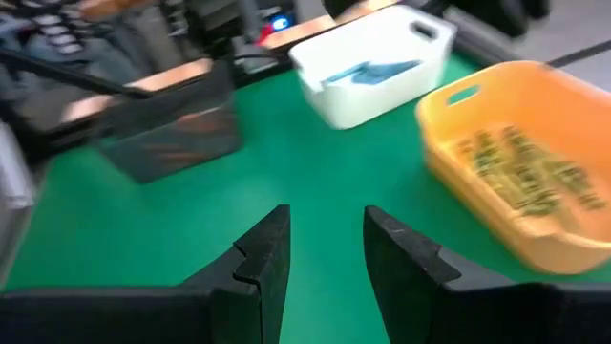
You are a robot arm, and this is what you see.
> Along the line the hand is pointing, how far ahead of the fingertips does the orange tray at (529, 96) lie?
The remaining forward travel before the fingers are even with the orange tray at (529, 96) is 0.254 m.
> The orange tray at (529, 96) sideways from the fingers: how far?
Compared with the fingertips, the orange tray at (529, 96) sits off to the side by 0.241 m right.
